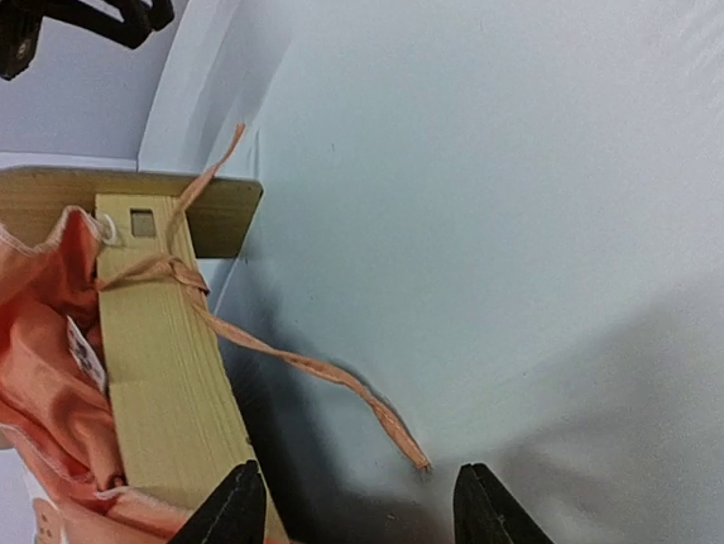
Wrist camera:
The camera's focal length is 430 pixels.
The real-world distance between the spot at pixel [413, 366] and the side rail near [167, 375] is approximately 10 cm.
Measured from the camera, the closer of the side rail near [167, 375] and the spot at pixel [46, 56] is the side rail near [167, 375].
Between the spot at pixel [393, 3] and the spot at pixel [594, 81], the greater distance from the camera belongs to the spot at pixel [393, 3].
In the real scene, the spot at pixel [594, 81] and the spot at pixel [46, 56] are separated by 71 cm, point to point.
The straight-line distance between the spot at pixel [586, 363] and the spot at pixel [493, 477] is 4 cm.
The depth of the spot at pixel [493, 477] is 8 cm.
